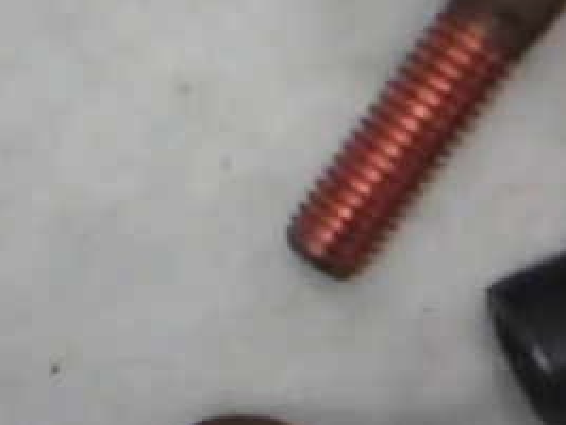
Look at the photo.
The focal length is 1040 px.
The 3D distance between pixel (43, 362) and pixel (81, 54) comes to 3 cm.
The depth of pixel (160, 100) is 10 cm.
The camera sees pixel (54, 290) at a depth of 10 cm.
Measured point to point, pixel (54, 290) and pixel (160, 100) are 2 cm apart.
